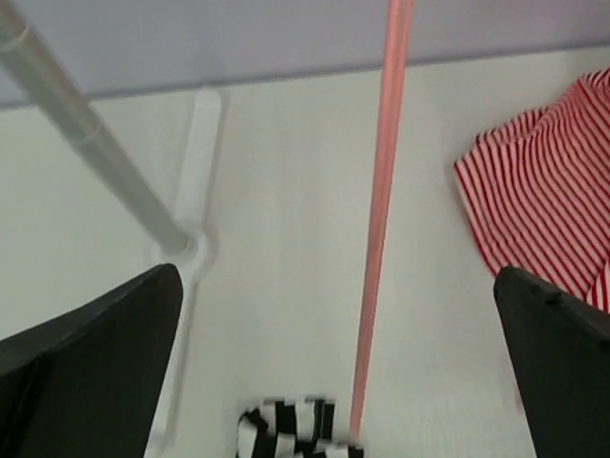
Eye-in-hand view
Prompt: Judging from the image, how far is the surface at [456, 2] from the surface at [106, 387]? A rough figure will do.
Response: 52 cm

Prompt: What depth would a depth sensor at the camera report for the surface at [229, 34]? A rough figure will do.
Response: 55 cm

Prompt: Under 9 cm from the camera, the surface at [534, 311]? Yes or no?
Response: no

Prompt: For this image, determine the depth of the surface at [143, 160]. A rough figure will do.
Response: 60 cm

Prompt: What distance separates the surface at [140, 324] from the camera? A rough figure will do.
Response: 12 cm

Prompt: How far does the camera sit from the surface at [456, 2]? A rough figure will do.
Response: 52 cm

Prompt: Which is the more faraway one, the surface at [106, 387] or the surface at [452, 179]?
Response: the surface at [452, 179]

